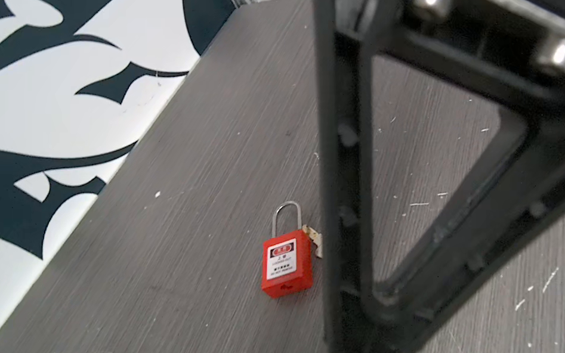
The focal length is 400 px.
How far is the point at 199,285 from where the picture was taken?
408 millimetres

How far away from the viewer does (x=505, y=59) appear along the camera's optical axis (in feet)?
0.196

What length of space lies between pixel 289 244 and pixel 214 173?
18.4 cm

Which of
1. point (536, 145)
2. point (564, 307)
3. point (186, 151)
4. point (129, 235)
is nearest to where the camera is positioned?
point (536, 145)

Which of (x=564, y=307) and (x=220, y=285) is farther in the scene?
(x=220, y=285)

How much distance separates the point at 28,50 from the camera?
1.921ft

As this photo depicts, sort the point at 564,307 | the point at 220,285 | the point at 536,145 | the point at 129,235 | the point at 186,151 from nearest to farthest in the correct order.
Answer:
the point at 536,145 → the point at 564,307 → the point at 220,285 → the point at 129,235 → the point at 186,151

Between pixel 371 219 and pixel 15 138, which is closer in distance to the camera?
pixel 371 219

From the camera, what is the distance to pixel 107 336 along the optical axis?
42.8 cm

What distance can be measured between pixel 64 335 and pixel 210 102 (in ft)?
1.042

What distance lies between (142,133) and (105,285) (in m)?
0.279

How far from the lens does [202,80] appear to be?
2.204 ft

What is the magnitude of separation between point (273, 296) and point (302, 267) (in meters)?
0.038

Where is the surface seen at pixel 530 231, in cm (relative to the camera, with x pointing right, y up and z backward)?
(4.5, -0.9, -6.5)

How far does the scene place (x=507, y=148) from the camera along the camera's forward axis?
7.9 cm

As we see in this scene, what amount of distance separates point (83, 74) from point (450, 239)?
64.8 cm

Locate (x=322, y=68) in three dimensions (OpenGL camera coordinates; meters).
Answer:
(0.007, 0.016, -0.062)

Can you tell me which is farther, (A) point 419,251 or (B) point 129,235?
(B) point 129,235

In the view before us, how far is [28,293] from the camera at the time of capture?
53.7cm

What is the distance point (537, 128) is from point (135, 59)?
69.3 cm

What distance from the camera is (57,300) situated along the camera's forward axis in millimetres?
503

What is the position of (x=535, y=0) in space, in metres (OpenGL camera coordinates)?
(0.035, 0.023, -0.050)

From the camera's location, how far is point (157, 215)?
51.1cm
